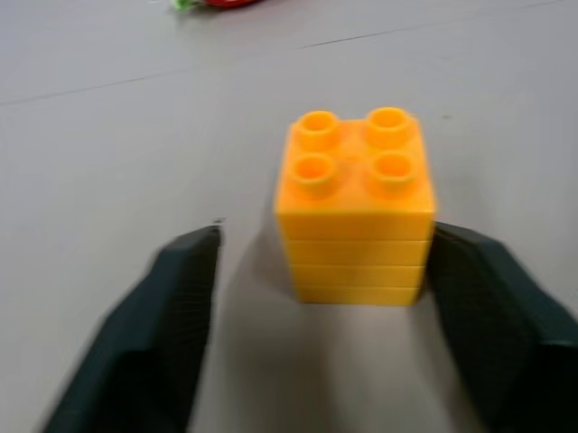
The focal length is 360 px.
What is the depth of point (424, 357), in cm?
8.7
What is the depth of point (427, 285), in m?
0.098
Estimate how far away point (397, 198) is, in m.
0.072
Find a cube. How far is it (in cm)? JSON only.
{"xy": [356, 203], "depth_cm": 7.3}
